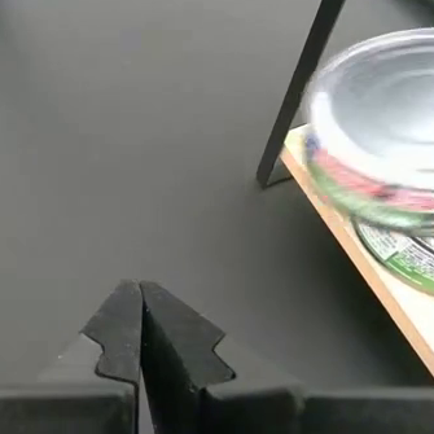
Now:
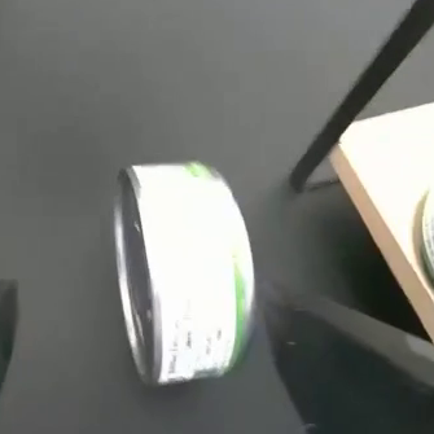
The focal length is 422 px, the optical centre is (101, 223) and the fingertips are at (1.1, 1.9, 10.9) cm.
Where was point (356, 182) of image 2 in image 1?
[304, 175]
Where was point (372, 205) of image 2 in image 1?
[319, 195]
